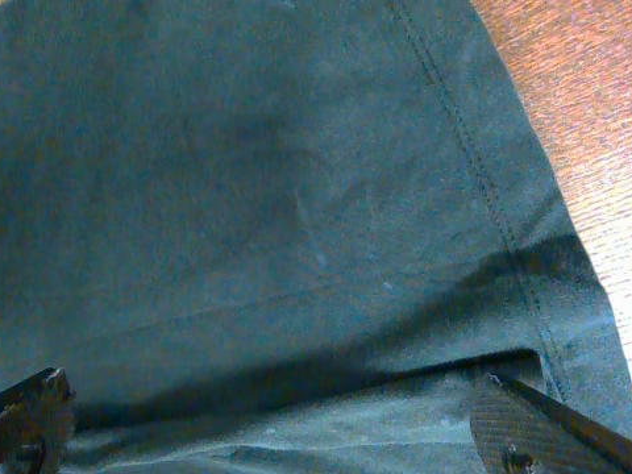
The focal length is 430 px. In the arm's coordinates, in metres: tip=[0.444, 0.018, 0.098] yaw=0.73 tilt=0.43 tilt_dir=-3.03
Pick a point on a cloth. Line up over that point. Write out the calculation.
Cloth: pixel (211, 202)
Spot straight below the gripper: (356, 272)
Offset right in the picture: about -0.073 m
Offset up in the picture: about 0.029 m
Picture right, in the arm's axes = (cos(yaw), sin(yaw)) = (cos(0.73), sin(0.73)) = (0.745, 0.667)
Picture up, in the arm's axes = (-sin(yaw), cos(yaw)) = (-0.667, 0.745)
Move = offset right * picture right + offset up * picture up = -0.073 * (0.745, 0.667) + 0.029 * (-0.667, 0.745) = (-0.074, -0.027) m
New position = tip + move = (0.444, 0.018) + (-0.074, -0.027) = (0.370, -0.009) m
Distance to move = sqrt((-0.074)^2 + (-0.027)^2) = 0.079 m
Lined up before the move (within 0.02 m)? 0.079 >= 0.02, so no
